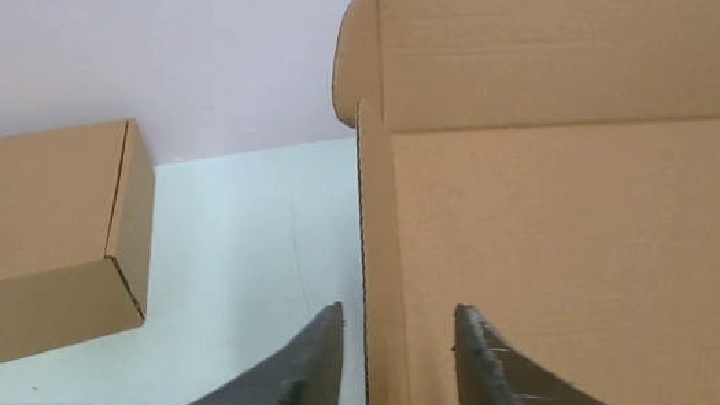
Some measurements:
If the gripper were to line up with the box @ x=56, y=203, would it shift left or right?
Hmm, left.
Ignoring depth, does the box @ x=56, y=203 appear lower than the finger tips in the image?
No.
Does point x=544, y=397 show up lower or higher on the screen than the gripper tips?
Point x=544, y=397 is lower in the frame.
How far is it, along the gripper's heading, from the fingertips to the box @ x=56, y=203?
Approx. 17.5 cm.
